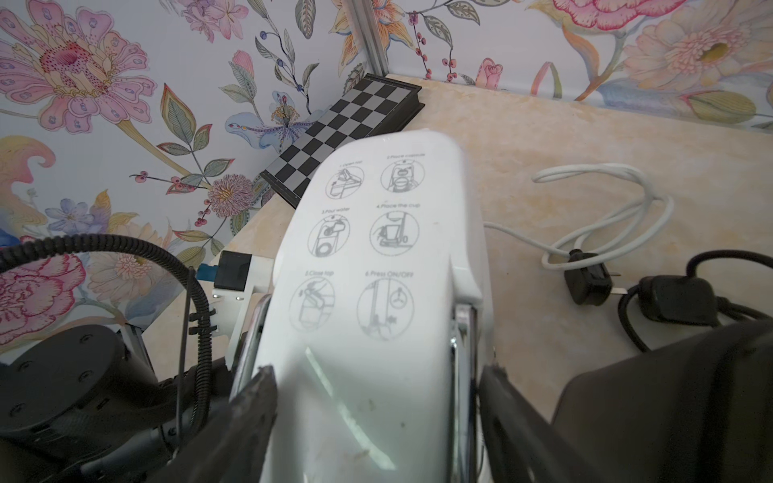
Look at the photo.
**Looking at the gripper, is the black plug at [677, 299] off to its left or its right?
Options: right | left**
right

